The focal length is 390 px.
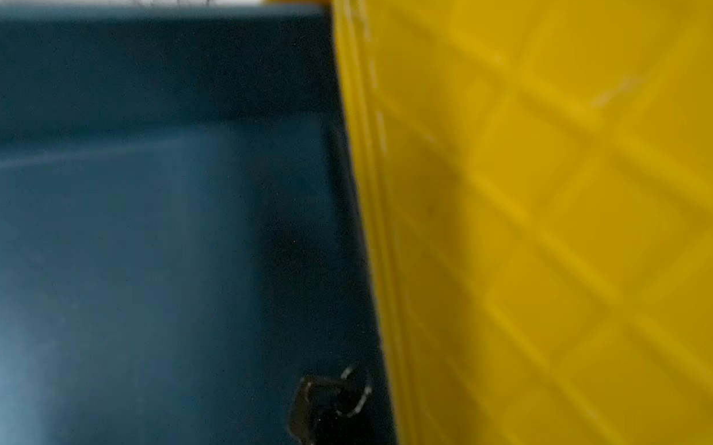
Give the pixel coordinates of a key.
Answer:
[308, 405]

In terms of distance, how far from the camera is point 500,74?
5.6 centimetres

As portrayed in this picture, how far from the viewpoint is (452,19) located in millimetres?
58

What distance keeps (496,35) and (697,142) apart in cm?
2.6

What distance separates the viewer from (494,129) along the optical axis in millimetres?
57

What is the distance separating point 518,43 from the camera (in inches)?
2.13

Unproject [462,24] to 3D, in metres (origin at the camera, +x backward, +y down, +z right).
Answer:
(-0.058, -0.025, 0.014)

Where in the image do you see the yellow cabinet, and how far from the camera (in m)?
(614, 217), 0.051 m

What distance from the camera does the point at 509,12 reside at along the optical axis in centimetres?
5.4

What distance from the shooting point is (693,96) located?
1.82 inches

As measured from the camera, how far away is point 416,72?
0.209 ft

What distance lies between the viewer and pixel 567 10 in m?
0.051

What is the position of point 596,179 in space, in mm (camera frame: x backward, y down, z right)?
(-51, -5, 30)

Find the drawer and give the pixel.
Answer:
(14, 336)

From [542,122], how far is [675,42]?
1.4 centimetres

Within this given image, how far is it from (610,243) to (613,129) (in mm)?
13
